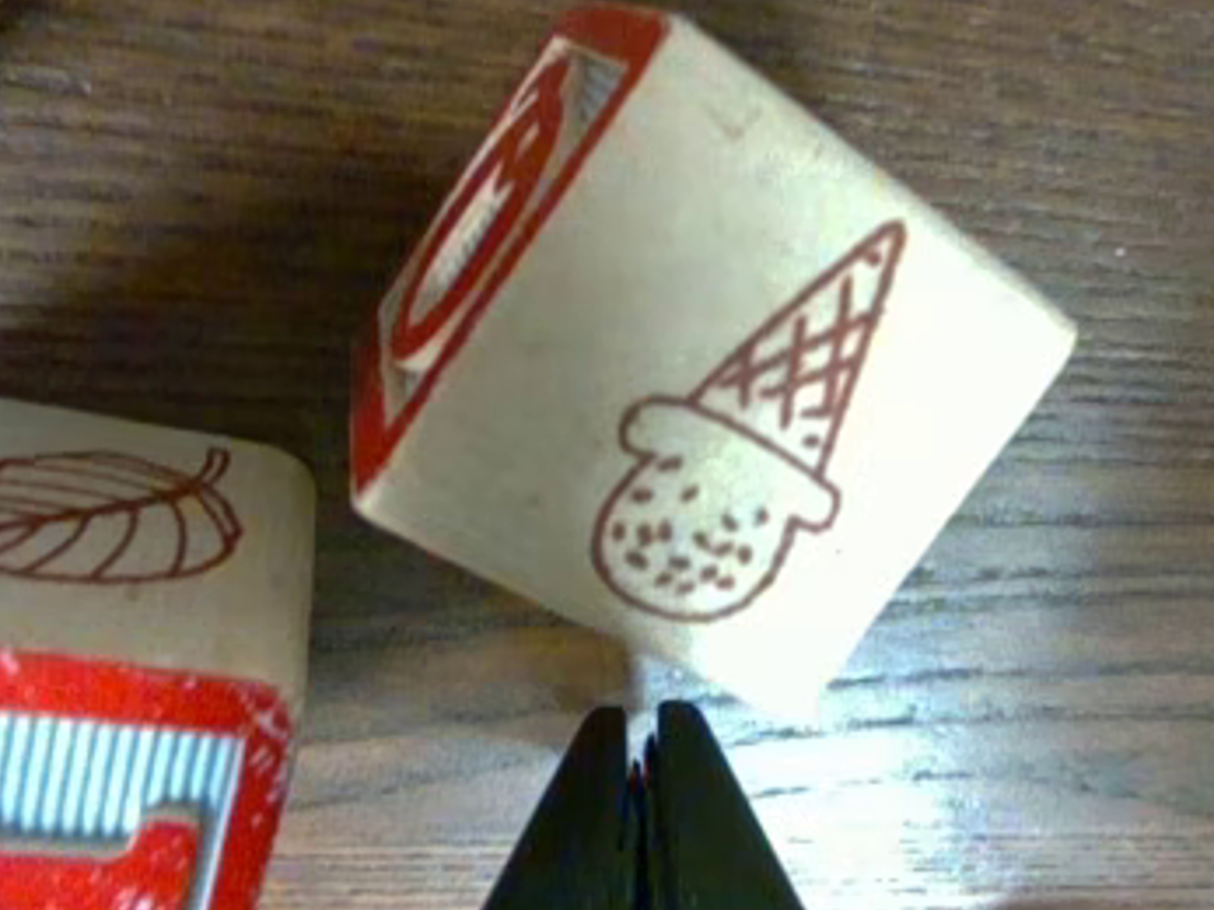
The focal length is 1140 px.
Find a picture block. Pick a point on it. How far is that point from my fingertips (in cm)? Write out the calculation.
Where the fingertips would meet: pixel (644, 766), depth ≈ 9.5 cm
Picture block: pixel (708, 362), depth ≈ 6.0 cm
Ahead = object depth - fingertip depth = 6.0 - 9.5 = -3.5 cm
Right of the fingertips ≈ 0.4 cm
Down from the fingertips ≈ -3.4 cm
Distance = sqrt(ahead^2 + right^2 + down^2) = sqrt((-3.5)^2 + 0.4^2 + (-3.4)^2) = 4.9 cm
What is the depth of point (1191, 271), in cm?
10.2
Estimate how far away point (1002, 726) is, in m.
0.11
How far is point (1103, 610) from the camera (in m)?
0.11
